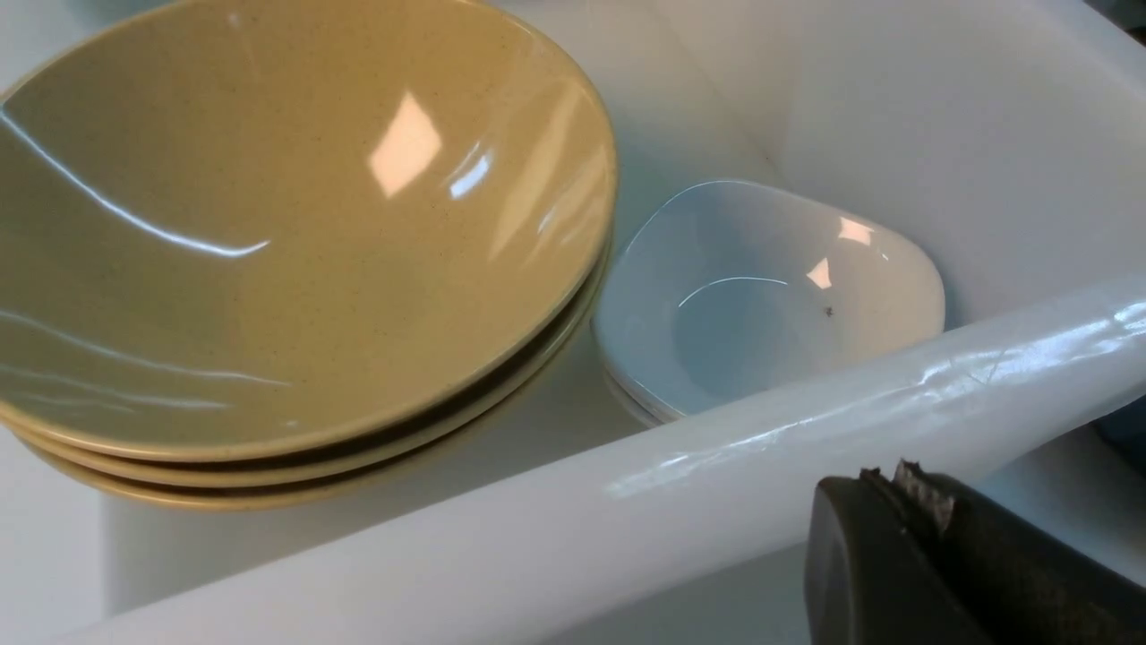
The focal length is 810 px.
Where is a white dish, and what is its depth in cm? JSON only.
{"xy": [762, 296], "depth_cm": 33.2}
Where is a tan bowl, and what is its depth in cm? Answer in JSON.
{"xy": [268, 223], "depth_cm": 33.5}
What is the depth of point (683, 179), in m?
0.408
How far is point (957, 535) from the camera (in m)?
0.098
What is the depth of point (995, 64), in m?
0.261
